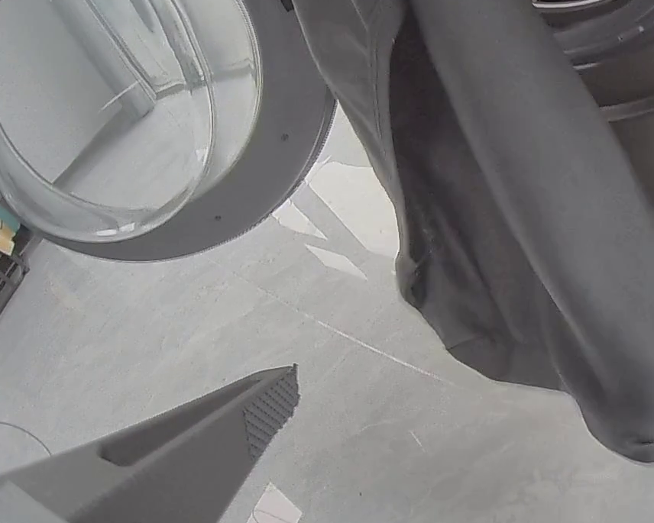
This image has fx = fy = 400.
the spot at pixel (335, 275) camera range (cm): 74
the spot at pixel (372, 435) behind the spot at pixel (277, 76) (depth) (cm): 14
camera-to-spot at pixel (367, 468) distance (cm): 50
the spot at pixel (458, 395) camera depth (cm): 48
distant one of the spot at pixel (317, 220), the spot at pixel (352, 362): spot at pixel (317, 220)
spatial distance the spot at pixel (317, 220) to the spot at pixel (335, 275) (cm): 18
